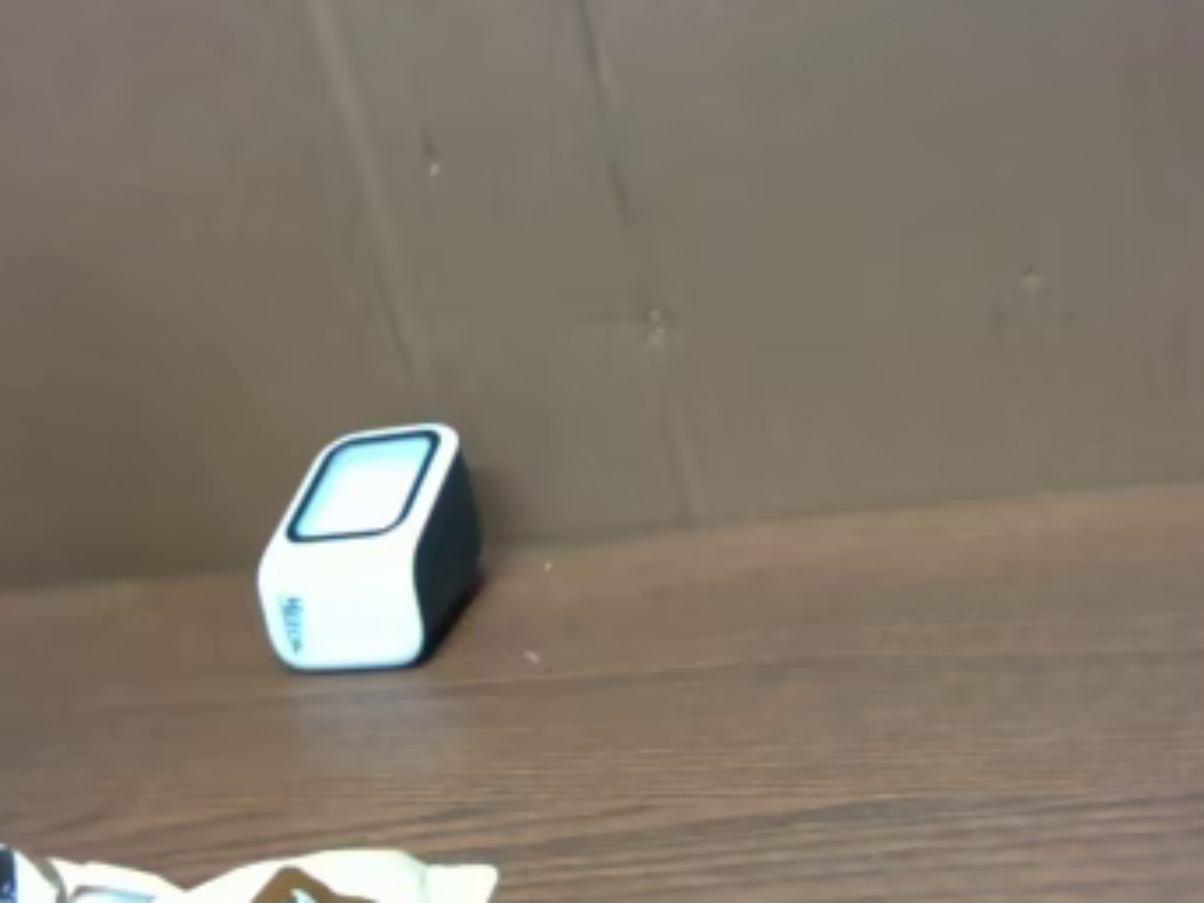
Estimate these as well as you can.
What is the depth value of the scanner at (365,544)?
Maybe 566 mm.
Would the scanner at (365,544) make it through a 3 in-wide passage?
Nope.
